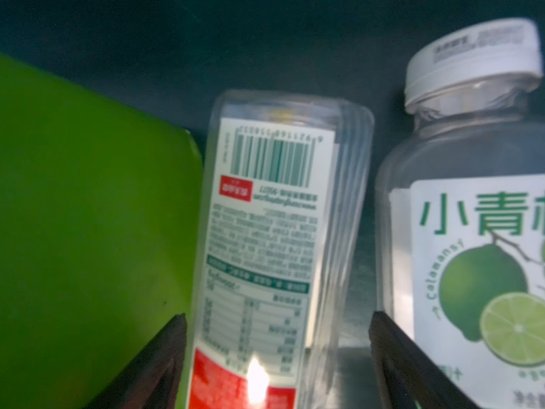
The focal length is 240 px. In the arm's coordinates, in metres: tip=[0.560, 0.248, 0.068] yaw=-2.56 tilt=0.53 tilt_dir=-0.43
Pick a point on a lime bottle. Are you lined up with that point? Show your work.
Lime bottle: at (490, 189)
Going straight down, the gripper lands at: (269, 327)
Error right in the picture ≈ 0.074 m
Error up in the picture ≈ 0.052 m
Picture right, in the arm's axes = (cos(yaw), sin(yaw)) = (cos(-2.56), sin(-2.56)) = (-0.836, -0.549)
Picture up, in the arm's axes = (-sin(yaw), cos(yaw)) = (0.549, -0.836)
Move = error right * picture right + error up * picture up = 0.074 * (-0.836, -0.549) + 0.052 * (0.549, -0.836) = (-0.033, -0.084) m
Goal = tip + move = (0.560, 0.248) + (-0.033, -0.084) = (0.527, 0.164) m
Length of the move = sqrt((-0.033)^2 + (-0.084)^2) = 0.090 m
Lined up (within 0.02 m)? 0.090 >= 0.02, so no
